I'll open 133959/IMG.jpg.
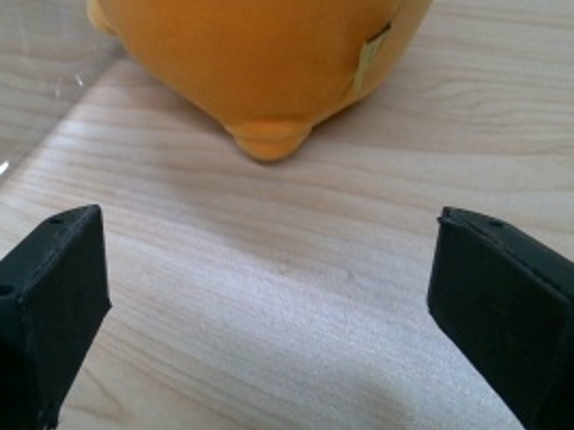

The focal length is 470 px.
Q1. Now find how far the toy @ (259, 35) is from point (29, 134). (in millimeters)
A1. About 113 mm.

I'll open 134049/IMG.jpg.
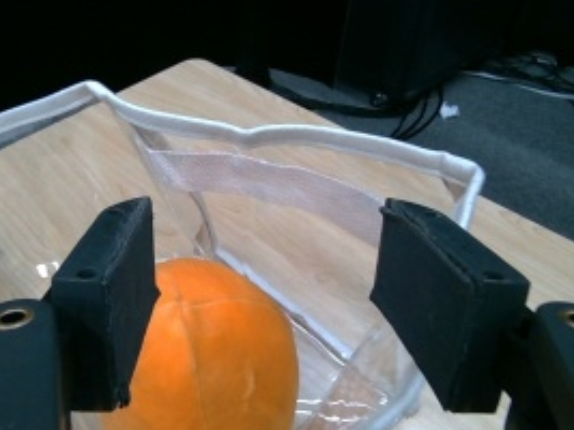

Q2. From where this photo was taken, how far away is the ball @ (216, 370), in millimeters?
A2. About 205 mm.

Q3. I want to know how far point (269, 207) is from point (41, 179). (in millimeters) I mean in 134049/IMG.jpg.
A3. About 247 mm.

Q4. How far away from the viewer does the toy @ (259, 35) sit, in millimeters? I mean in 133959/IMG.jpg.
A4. About 123 mm.

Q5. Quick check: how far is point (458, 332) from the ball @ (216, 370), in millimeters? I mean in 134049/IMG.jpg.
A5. About 147 mm.

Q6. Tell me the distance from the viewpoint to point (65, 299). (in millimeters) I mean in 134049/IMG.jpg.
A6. About 69 mm.

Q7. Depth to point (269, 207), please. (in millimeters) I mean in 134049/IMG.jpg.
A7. About 451 mm.

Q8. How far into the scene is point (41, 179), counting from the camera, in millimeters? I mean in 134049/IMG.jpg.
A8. About 471 mm.

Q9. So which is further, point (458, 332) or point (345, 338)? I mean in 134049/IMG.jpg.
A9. Point (345, 338).

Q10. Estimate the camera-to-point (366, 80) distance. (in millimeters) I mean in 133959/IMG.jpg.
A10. About 149 mm.

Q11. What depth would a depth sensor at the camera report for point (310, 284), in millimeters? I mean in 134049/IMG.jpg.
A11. About 390 mm.

